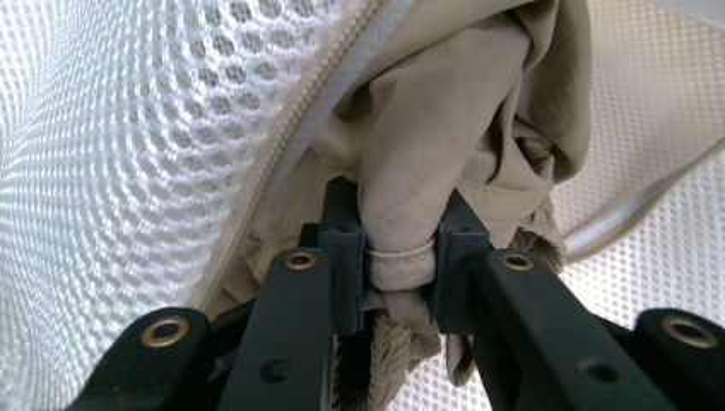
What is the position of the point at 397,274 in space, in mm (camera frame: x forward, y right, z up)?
(68, 6, -13)

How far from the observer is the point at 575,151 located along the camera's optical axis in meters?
0.11

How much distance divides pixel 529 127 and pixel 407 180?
67mm

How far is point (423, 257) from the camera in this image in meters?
0.07

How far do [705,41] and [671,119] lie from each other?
80 mm

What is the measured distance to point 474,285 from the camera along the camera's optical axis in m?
0.07

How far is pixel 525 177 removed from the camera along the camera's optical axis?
0.10 metres

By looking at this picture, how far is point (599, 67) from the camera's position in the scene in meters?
0.23

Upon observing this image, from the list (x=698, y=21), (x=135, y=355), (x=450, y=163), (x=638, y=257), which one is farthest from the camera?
(x=698, y=21)

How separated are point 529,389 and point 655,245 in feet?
0.62

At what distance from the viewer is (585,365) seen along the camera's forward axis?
0.04 m

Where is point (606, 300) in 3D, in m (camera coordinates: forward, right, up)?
(0.172, 0.114, -0.044)

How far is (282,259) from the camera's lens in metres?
0.06

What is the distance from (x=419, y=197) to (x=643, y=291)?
0.17 metres

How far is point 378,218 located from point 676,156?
218mm

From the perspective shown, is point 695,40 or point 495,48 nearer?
point 495,48

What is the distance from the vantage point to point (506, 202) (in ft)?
0.33

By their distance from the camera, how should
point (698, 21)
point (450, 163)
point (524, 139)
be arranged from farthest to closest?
point (698, 21) → point (524, 139) → point (450, 163)

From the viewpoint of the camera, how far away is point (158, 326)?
50 millimetres

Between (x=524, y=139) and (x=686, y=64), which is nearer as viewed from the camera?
(x=524, y=139)

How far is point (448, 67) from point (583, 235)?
6.00 inches

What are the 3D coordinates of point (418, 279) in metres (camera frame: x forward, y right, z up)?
(0.069, 0.010, -0.014)

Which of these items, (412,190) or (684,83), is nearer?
(412,190)
